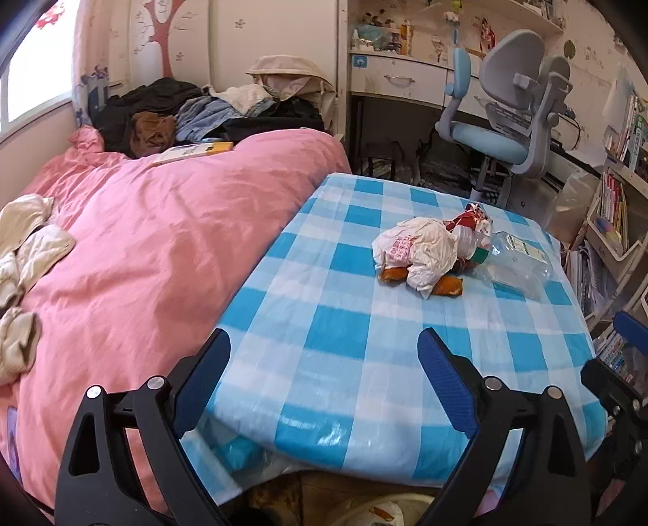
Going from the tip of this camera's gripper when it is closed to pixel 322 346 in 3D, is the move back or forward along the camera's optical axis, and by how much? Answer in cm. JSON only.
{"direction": "forward", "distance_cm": 8.7}

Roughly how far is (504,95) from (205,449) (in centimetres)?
97.0

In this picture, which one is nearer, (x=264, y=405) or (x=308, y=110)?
(x=264, y=405)

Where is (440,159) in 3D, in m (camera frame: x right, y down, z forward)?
(0.708, -0.624, 1.283)

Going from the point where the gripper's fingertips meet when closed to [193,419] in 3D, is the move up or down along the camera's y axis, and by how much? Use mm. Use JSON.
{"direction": "down", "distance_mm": 20}

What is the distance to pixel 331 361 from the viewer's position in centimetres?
20.6

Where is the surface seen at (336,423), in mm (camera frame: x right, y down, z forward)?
(11, 122, 162)

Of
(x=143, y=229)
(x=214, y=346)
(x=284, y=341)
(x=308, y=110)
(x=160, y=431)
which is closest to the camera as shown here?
(x=160, y=431)

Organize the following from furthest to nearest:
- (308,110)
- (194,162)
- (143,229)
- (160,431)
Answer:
(308,110) → (194,162) → (143,229) → (160,431)

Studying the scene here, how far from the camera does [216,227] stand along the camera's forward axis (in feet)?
0.978

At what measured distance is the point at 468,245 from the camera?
26.3 cm

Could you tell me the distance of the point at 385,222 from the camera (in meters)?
0.377

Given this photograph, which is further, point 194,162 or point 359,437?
point 194,162

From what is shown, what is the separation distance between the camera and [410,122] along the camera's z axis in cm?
129.8

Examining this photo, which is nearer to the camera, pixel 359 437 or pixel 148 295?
pixel 359 437

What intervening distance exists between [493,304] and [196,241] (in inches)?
14.57

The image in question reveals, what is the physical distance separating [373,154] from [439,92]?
62.1cm

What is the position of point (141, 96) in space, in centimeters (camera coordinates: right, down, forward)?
(-87.2, -80.6, 75.4)

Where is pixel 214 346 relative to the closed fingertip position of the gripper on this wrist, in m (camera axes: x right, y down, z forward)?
(-0.045, 0.000, -0.038)

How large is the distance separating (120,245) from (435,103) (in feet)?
3.745

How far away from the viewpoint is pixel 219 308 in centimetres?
24.4

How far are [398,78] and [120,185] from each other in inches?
41.13

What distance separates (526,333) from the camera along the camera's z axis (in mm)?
216

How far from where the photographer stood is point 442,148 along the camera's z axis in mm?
1264

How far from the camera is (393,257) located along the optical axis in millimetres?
271

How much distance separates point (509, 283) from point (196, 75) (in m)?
1.392

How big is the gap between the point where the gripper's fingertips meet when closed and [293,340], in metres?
0.100
